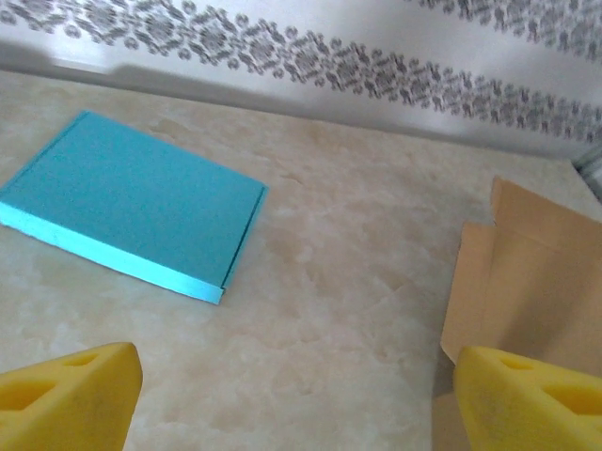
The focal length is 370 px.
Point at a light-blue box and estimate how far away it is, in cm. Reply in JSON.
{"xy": [111, 194], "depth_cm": 32.3}
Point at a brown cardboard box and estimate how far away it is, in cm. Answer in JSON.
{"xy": [525, 298], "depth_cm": 34.9}
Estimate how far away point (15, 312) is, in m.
0.28
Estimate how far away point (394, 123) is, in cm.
58.6
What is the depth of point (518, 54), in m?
0.52
